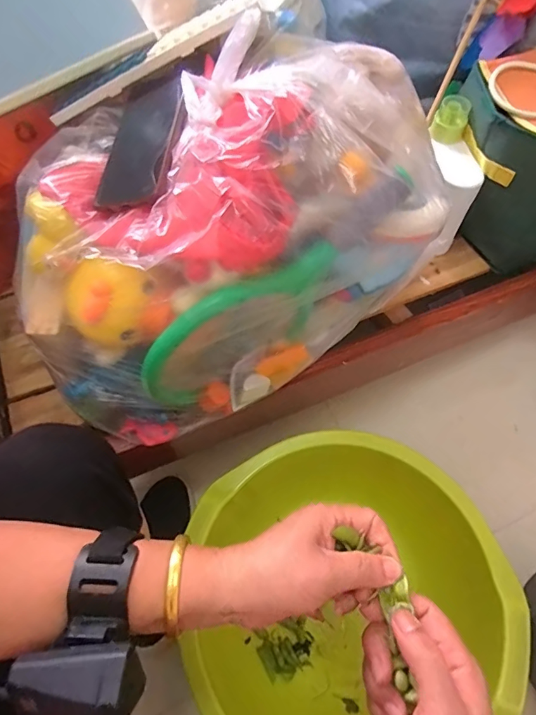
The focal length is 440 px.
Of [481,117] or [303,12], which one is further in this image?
[303,12]

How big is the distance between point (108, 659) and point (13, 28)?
3.800 ft

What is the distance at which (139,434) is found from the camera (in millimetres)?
569

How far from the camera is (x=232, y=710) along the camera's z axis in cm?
64.3

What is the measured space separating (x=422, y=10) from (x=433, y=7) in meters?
0.02

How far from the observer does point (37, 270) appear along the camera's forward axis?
16.64 inches

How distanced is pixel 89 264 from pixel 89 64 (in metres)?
0.26

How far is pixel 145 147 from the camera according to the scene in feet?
1.48

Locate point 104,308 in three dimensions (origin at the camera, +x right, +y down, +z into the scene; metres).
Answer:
(-0.150, -0.046, 0.413)

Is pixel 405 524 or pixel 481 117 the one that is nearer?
pixel 481 117

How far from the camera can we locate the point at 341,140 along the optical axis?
0.38 meters

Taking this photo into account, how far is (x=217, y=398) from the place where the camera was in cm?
54.2

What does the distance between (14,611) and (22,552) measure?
32 mm

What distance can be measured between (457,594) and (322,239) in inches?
25.63

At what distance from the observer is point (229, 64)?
1.280 ft

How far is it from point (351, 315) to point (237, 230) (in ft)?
0.79

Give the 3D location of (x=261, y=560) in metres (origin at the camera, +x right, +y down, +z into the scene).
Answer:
(-0.003, 0.127, 0.285)

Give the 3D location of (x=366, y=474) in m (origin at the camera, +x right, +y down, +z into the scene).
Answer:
(0.202, 0.236, 0.909)

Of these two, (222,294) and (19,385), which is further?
(19,385)

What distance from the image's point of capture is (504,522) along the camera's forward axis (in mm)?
754

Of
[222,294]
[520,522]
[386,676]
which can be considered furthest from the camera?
[520,522]

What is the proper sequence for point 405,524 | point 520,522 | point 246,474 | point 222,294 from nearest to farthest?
point 222,294 < point 246,474 < point 520,522 < point 405,524

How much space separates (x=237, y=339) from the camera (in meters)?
0.47
